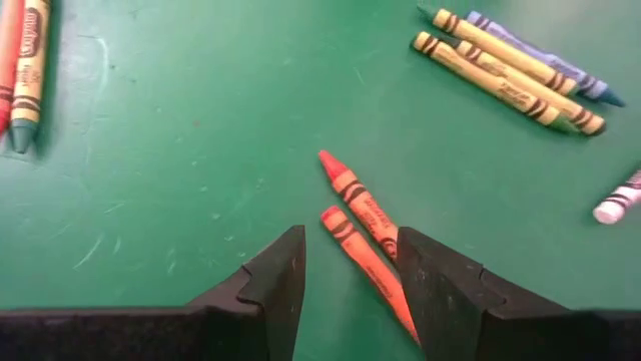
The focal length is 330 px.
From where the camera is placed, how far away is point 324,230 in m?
0.135

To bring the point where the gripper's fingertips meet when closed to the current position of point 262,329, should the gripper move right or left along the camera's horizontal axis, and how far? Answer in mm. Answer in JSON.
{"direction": "left", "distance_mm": 20}

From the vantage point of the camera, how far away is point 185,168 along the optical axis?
0.457 feet

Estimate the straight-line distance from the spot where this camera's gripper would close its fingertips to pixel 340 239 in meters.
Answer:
0.021

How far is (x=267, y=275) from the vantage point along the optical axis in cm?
7.0

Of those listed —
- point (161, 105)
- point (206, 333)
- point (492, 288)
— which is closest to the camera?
point (206, 333)

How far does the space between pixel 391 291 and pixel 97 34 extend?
18.2 cm

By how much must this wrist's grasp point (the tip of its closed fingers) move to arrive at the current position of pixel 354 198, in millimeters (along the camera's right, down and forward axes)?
(3, -13, 25)

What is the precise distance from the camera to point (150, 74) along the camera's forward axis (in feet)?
0.503

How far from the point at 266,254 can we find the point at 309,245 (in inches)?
2.07

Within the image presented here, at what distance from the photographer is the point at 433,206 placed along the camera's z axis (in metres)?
0.142

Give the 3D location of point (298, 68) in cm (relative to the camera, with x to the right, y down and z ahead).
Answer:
(-1.2, -5.7, 16.0)

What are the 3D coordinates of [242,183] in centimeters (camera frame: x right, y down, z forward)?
(-3.4, 0.0, 13.9)

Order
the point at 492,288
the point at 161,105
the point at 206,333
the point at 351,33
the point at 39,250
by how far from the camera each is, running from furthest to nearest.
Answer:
the point at 351,33 > the point at 161,105 > the point at 39,250 > the point at 492,288 > the point at 206,333

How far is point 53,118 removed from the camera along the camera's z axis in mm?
142

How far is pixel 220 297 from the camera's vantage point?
0.198ft

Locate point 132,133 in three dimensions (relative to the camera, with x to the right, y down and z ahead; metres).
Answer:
(-0.085, -0.022, 0.143)

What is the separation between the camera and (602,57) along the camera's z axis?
17.6cm

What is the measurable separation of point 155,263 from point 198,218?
0.076 feet

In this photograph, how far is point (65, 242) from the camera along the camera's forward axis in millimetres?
126

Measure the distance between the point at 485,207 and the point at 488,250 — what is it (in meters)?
0.019

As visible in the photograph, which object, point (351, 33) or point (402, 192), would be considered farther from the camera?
point (351, 33)

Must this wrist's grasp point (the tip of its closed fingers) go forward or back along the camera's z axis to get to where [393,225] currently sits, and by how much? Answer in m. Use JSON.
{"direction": "forward", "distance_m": 0.023}

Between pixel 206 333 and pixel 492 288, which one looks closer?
pixel 206 333

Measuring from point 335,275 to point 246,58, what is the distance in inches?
4.38

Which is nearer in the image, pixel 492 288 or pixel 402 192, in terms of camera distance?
pixel 492 288

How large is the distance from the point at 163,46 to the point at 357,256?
0.137m
